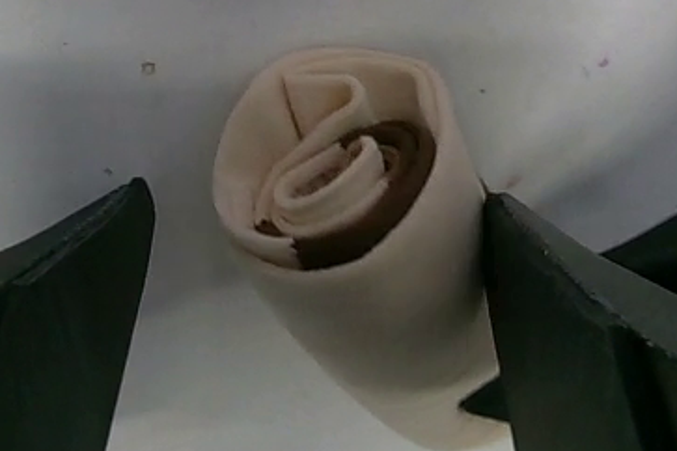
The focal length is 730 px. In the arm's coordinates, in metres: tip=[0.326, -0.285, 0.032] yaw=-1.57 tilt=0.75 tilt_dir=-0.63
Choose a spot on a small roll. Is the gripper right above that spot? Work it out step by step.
Small roll: pixel (349, 192)
Spot straight below the gripper: (315, 205)
Gap right in the image ≈ 0.001 m
Gap up in the image ≈ 0.007 m
Image right, in the arm's axes = (cos(yaw), sin(yaw)) = (cos(-1.57), sin(-1.57)) = (0.001, -1.000)
Image up, in the arm's axes = (-sin(yaw), cos(yaw)) = (1.000, 0.001)
Move = gap right * image right + gap up * image up = 0.001 * (0.001, -1.000) + 0.007 * (1.000, 0.001) = (0.007, -0.001) m
New position = tip + move = (0.326, -0.285) + (0.007, -0.001) = (0.333, -0.286) m
Length of the move = sqrt(0.007^2 + (-0.001)^2) = 0.007 m
Lined up (within 0.02 m)? 0.007 < 0.02, so yes
